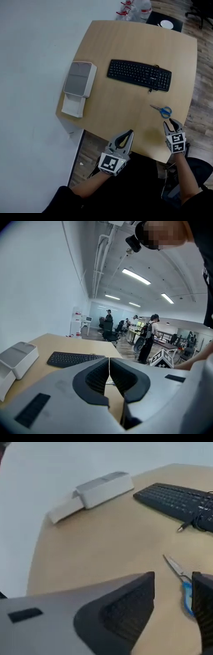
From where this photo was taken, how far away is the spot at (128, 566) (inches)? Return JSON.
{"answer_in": 11}
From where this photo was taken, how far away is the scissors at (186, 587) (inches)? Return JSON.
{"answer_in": 7}
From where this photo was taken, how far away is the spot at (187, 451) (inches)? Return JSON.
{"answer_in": 30}
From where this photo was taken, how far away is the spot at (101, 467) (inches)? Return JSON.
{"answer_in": 30}
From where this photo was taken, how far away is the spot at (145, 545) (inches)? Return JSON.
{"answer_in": 12}
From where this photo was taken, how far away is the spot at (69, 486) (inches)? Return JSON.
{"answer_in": 32}
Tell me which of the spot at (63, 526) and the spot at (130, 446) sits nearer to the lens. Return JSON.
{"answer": "spot at (63, 526)"}
